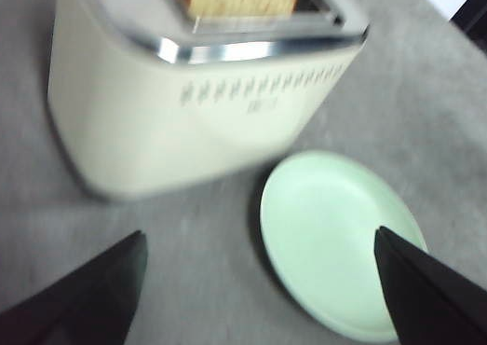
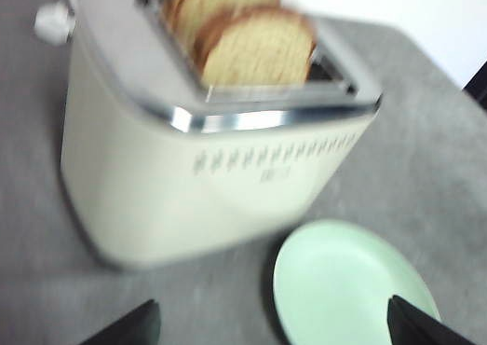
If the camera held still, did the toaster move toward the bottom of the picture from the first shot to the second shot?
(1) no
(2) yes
2
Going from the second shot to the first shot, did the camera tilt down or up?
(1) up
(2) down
2
